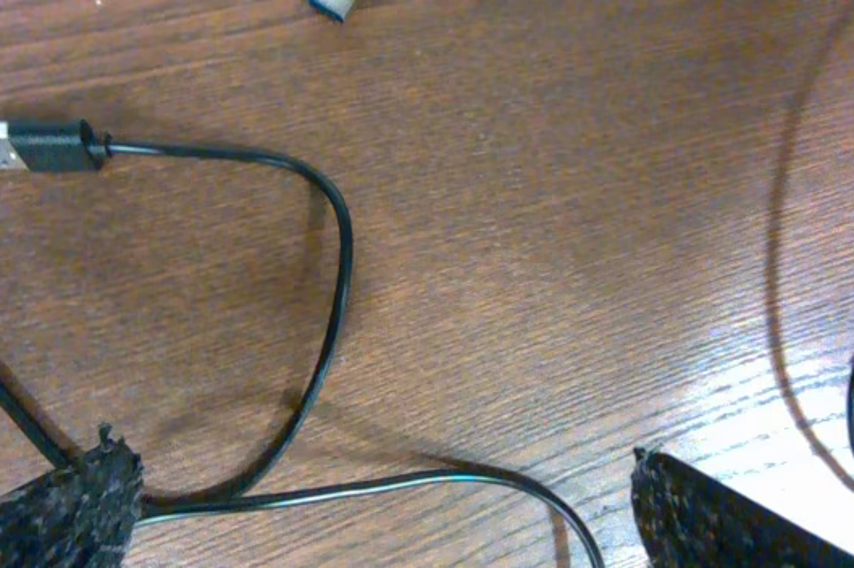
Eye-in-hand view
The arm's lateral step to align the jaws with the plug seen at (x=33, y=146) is 9 cm left.
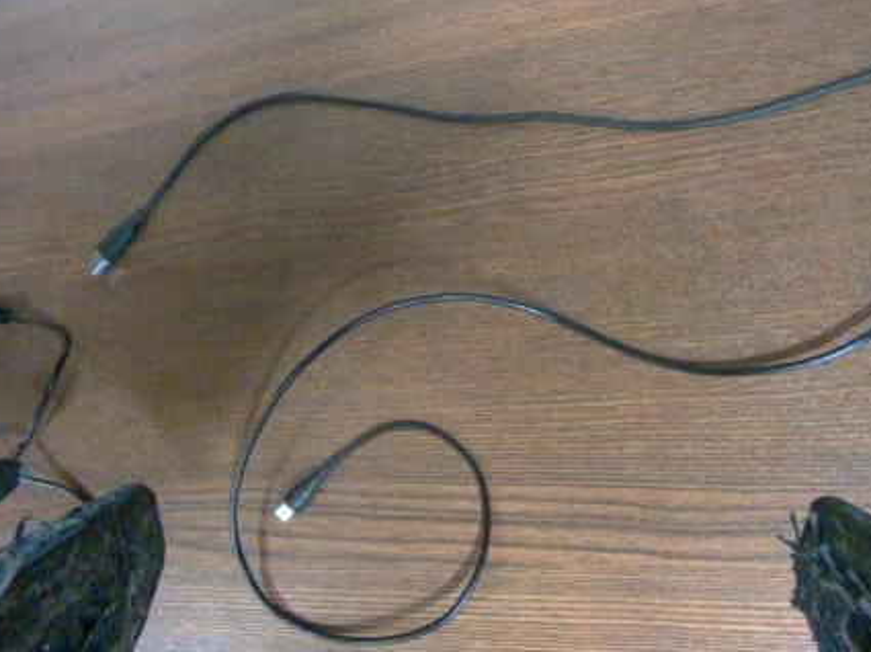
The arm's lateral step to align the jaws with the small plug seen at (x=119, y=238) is 23 cm left.
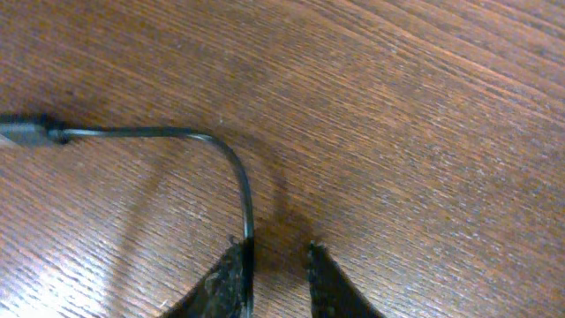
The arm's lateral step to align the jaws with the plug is 9 cm left.
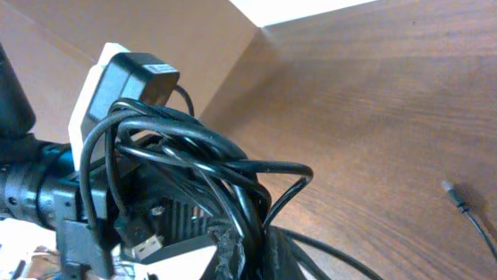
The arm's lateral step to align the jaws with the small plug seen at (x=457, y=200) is 20 cm right.
